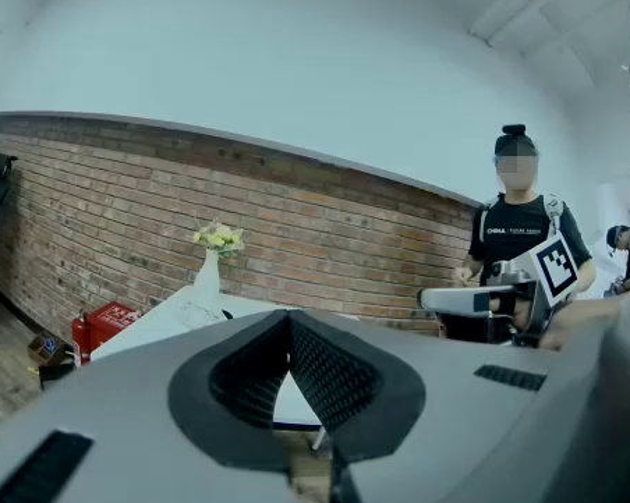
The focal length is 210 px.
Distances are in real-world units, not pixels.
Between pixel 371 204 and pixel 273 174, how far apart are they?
48.1cm

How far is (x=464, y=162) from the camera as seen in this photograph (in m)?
0.93

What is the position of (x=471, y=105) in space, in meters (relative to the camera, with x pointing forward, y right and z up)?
(0.908, 0.948, 0.784)

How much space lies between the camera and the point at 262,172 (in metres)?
0.86

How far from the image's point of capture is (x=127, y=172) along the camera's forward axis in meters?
0.72

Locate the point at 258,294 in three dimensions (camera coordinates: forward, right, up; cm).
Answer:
(92.5, -24.7, -19.8)

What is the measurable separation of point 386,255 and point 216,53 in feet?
4.09

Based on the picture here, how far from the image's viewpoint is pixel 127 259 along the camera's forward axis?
778 mm

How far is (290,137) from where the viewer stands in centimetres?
73.5

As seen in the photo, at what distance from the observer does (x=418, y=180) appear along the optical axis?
87.8 cm

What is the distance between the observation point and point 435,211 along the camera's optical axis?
1.07 m

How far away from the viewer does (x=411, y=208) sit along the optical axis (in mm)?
1035

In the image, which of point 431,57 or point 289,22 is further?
point 431,57

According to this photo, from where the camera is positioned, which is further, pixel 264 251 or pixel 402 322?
pixel 402 322

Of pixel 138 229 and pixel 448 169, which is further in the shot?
pixel 448 169

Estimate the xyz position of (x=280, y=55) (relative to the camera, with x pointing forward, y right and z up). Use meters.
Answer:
(0.668, -0.126, 0.856)

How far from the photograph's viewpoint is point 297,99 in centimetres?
71.7

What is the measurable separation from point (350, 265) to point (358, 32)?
1.18m

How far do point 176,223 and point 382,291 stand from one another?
3.357ft

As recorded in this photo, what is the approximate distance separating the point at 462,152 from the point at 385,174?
1.592 feet

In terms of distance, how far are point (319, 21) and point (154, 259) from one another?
4.698 ft
